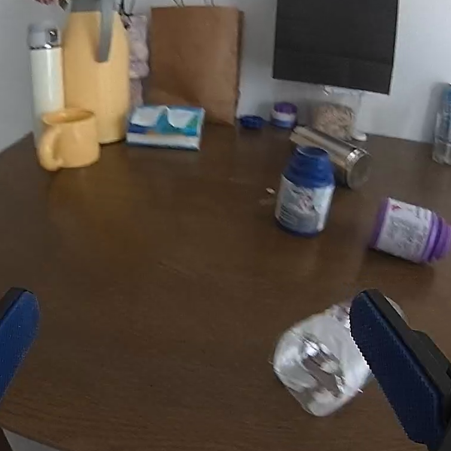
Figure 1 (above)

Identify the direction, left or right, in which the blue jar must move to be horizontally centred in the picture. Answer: left
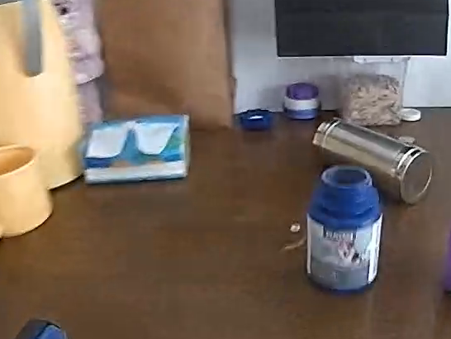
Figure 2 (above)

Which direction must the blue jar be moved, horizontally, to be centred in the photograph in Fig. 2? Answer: left
